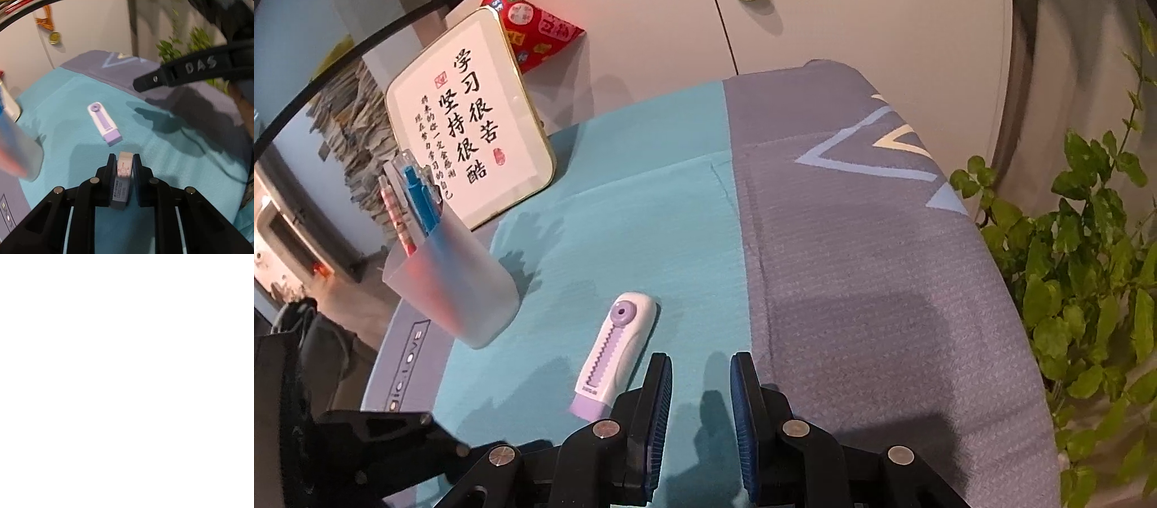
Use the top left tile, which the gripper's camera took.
Operator: Let's figure out how wide the white-and-purple correction tape seen at (105, 124) is.
Robot: The estimated width of the white-and-purple correction tape seen at (105, 124) is 0.9 inches.
Operator: What's the camera depth reading for the desk seen at (70, 136)?
Robot: From the lens, the desk seen at (70, 136) is about 6.6 inches away.
Operator: What's the camera's distance to the white-and-purple correction tape seen at (105, 124)?
Robot: From the viewpoint of this photo, the white-and-purple correction tape seen at (105, 124) is 6.2 inches away.
